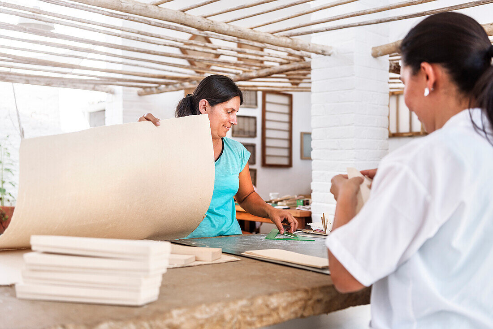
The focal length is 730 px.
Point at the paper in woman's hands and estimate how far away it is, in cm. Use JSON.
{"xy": [362, 187], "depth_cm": 193.1}
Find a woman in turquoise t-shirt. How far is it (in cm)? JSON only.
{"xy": [226, 160], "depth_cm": 292.0}
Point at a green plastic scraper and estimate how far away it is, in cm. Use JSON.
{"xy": [285, 236], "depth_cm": 264.8}
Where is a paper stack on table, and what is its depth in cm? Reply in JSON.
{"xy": [93, 270], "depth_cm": 176.5}
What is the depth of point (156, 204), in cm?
233.8
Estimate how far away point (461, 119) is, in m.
1.756
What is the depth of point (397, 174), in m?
1.723
